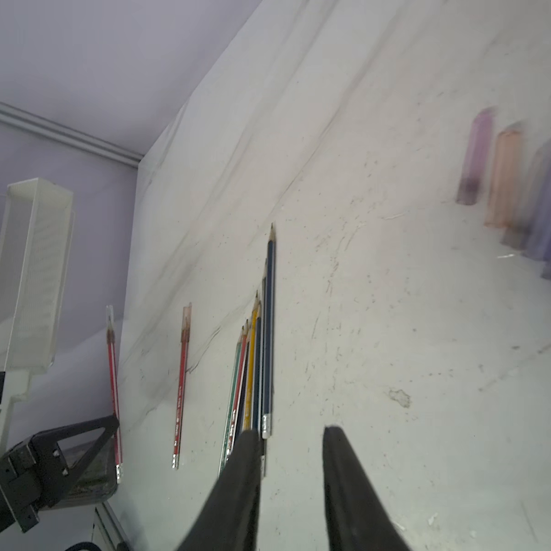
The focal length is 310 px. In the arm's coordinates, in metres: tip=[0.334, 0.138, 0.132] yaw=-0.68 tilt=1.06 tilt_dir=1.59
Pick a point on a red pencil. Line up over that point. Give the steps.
Red pencil: at (187, 311)
Spot straight below the gripper: (452, 408)
Gap right in the image ≈ -0.349 m
Gap up in the image ≈ 0.084 m
Image right, in the arm's axes = (cos(yaw), sin(yaw)) = (cos(-0.68), sin(-0.68)) = (0.778, -0.629)
Image up, in the arm's axes = (-sin(yaw), cos(yaw)) = (0.629, 0.778)
Move = gap right × image right + gap up × image up = -0.349 × (0.778, -0.629) + 0.084 × (0.629, 0.778) = (-0.219, 0.285) m
Target = tip + move = (0.334, 0.138) + (-0.219, 0.285) = (0.115, 0.423) m
Length of the move = √((-0.219)² + 0.285²) = 0.359 m
Lined up before moving (within 0.02 m)? 0.359 ≥ 0.02, so no
